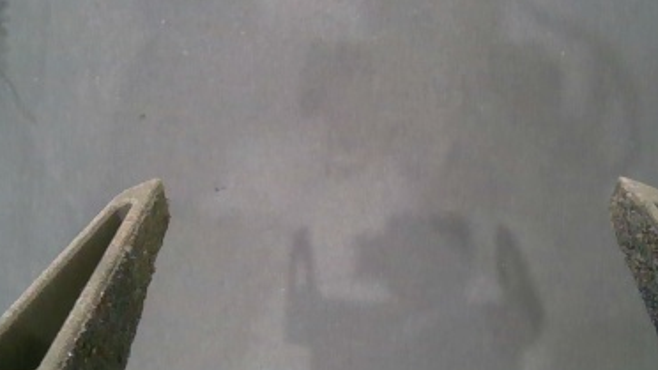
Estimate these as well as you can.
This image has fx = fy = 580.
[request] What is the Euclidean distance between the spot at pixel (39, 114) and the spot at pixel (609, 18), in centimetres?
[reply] 30.6 centimetres.
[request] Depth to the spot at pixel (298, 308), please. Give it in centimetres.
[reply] 30.4 centimetres.
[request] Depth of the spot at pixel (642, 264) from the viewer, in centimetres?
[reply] 11.0 centimetres.
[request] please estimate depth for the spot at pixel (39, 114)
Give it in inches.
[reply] 12.7 inches.
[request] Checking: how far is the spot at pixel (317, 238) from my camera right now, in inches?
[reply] 12.0 inches.
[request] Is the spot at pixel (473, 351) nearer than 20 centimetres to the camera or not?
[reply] No.
